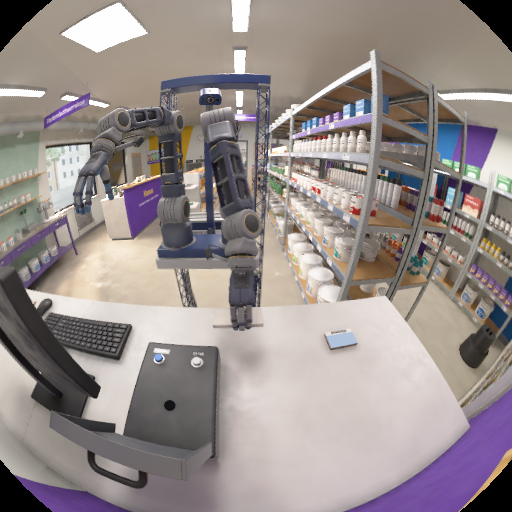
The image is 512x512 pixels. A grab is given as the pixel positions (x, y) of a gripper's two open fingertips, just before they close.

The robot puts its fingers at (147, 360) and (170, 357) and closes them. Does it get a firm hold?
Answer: Yes

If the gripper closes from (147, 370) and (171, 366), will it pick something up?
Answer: No

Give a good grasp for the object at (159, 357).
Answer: [[150, 362], [167, 356]]

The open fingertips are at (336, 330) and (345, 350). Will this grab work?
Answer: Yes

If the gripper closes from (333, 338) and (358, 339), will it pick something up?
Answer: No

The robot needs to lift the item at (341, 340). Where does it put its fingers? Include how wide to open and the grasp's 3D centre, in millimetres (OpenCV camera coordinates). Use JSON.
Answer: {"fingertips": [[337, 329], [347, 351]], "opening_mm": 86, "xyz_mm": [253, 246, 505]}

